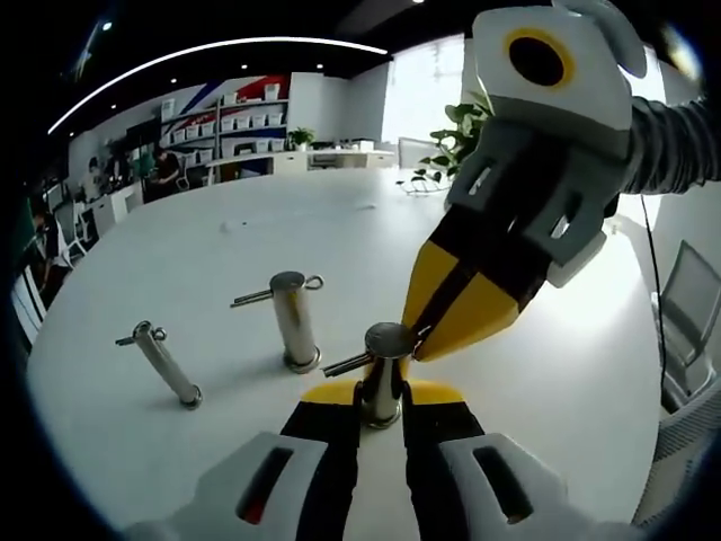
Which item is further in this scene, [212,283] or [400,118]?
[400,118]

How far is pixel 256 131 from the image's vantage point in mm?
3711

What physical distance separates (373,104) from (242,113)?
2648mm

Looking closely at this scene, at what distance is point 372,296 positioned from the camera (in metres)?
0.22

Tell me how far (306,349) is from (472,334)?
0.10 m

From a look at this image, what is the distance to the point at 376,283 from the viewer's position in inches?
9.38

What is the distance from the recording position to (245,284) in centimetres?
21.7

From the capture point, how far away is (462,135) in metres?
0.57

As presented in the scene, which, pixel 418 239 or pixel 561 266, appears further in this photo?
pixel 418 239

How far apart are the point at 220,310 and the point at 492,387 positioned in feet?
0.75

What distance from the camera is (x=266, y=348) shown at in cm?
15.4

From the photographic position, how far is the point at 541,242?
0.08 metres

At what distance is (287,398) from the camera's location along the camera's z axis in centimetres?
12.4

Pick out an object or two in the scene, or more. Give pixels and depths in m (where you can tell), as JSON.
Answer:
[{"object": "cotter pin", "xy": [346, 363]}, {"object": "white tabletop", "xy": [225, 225], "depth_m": 0.351}]

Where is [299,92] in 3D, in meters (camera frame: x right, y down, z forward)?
(-1.654, -3.901, 3.795)

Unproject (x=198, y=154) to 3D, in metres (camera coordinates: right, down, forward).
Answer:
(-3.461, -2.355, 3.238)

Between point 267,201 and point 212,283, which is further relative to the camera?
point 267,201

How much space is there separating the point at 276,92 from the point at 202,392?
17.902ft
